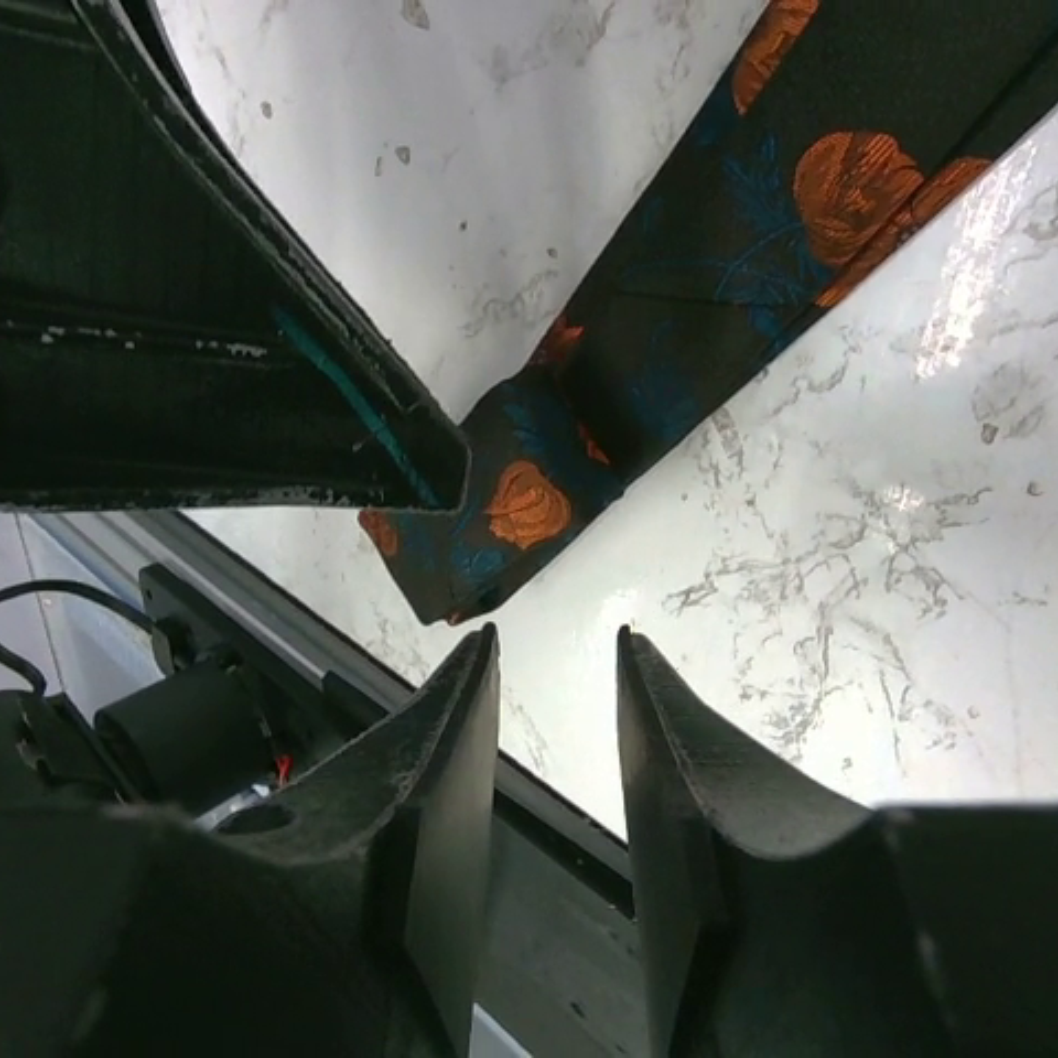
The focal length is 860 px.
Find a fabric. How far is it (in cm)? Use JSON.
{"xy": [851, 120], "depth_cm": 13.9}
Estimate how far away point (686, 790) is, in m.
0.080
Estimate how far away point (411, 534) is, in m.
0.213
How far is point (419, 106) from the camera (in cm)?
21.9
